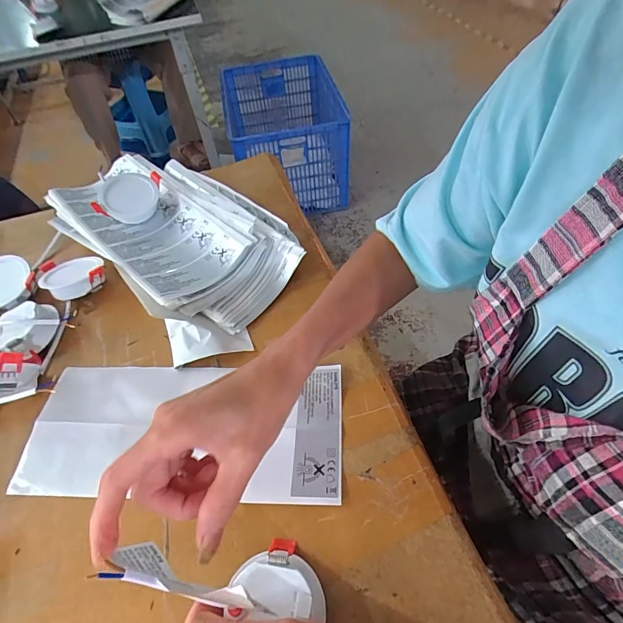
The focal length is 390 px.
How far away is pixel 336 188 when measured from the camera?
1783 mm

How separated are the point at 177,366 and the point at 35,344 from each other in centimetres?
16.4

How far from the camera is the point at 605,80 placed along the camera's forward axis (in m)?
0.189

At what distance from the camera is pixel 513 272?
254mm

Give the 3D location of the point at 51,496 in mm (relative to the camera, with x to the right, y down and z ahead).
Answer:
(-227, 161, 340)

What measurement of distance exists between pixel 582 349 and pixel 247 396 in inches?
7.88

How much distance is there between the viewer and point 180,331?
0.425m

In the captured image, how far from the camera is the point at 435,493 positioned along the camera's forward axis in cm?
32.1

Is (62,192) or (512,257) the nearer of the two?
(512,257)

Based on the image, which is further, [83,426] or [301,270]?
[301,270]

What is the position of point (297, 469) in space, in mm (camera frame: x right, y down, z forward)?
(-13, 137, 339)

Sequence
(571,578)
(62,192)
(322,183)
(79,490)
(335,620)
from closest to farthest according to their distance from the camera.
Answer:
(335,620)
(571,578)
(79,490)
(62,192)
(322,183)

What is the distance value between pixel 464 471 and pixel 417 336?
0.915m

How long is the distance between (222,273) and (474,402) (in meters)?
0.300

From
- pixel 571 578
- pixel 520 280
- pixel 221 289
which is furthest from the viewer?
pixel 221 289

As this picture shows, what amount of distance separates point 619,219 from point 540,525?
9.68 inches

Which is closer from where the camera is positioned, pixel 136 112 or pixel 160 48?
pixel 160 48

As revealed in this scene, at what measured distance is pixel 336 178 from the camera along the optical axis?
5.752 feet

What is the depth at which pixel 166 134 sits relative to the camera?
7.104 ft

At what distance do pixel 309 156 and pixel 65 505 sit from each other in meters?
1.526

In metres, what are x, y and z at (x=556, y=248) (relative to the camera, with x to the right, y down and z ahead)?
(0.142, -0.036, 0.226)

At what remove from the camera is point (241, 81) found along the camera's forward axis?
200.6cm

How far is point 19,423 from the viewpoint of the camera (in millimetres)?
392
